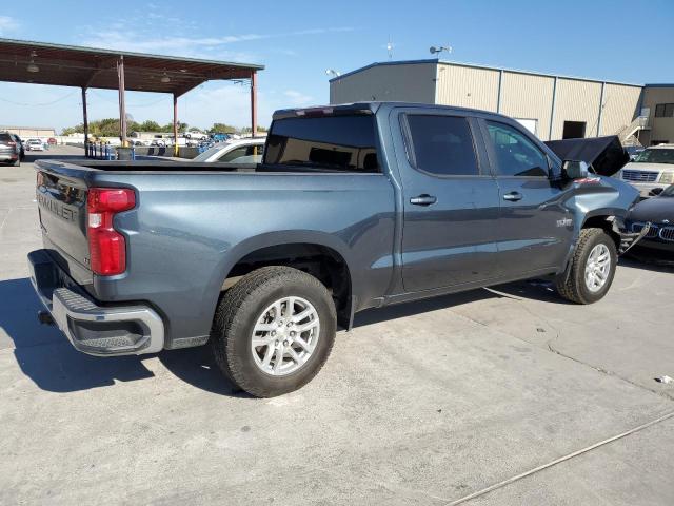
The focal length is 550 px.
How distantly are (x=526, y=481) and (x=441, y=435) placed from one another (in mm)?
542

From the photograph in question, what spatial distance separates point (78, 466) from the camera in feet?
9.20

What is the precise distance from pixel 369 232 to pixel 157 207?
1440 millimetres

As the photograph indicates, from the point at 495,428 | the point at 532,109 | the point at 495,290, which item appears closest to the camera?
the point at 495,428

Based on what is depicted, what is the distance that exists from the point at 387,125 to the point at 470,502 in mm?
2523

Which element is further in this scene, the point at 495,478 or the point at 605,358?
the point at 605,358

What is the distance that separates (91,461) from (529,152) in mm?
4227

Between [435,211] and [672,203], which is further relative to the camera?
[672,203]

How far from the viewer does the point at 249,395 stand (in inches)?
141

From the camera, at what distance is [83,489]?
8.60 ft

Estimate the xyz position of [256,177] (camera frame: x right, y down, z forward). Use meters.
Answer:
(-0.48, -0.45, 3.27)

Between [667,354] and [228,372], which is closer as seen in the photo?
[228,372]

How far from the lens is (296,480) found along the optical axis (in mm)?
2725

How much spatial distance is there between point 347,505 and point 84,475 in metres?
1.32

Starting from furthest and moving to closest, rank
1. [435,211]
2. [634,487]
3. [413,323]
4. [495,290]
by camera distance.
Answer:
[495,290]
[413,323]
[435,211]
[634,487]

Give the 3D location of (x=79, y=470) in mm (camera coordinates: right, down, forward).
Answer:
(-1300, 1098, 2768)

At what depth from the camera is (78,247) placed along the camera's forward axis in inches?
125

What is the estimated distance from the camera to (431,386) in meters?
3.78

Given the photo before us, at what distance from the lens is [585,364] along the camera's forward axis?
13.8ft

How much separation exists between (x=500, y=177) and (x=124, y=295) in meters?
3.16

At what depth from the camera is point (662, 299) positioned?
606 cm

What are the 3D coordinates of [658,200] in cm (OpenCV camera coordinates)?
(492, -80, 838)

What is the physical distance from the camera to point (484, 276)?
468 centimetres
